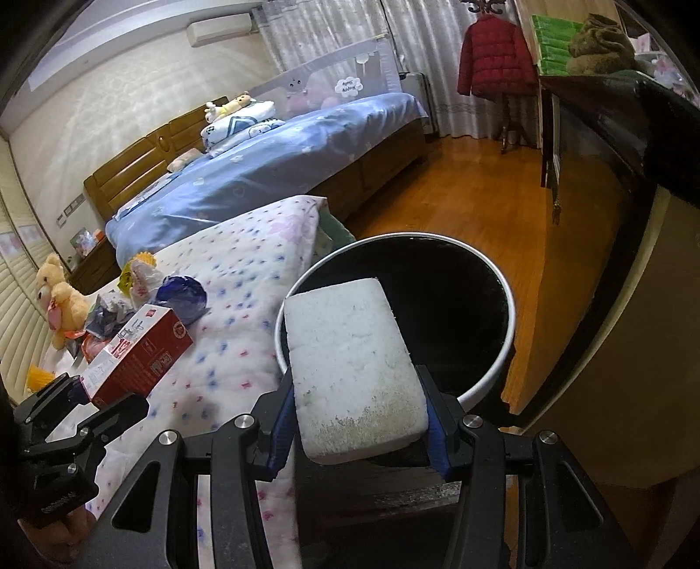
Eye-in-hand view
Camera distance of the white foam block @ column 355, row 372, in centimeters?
Approximately 9.9cm
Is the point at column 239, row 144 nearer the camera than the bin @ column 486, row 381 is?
No
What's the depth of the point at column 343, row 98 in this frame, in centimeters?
Approximately 163.3cm
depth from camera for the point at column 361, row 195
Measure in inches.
Approximately 48.2in
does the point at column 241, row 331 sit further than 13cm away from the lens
Yes
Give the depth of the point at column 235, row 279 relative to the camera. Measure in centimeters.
Approximately 27.2cm
